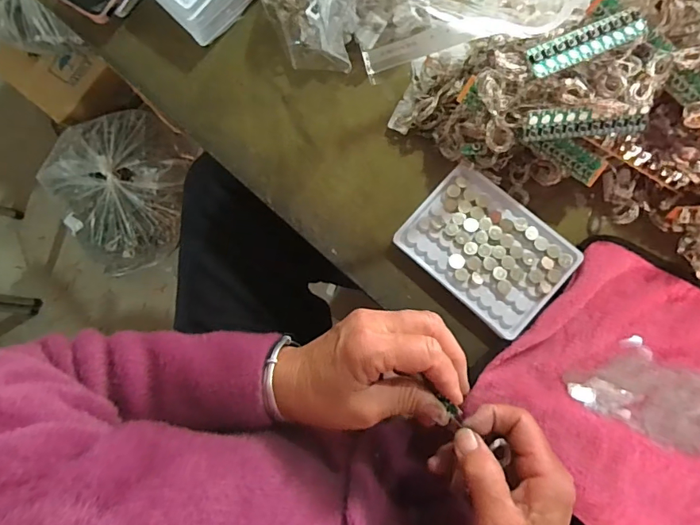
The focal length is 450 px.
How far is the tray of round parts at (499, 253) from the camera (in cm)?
37.8
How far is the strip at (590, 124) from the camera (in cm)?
32.6
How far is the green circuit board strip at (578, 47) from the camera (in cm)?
31.4
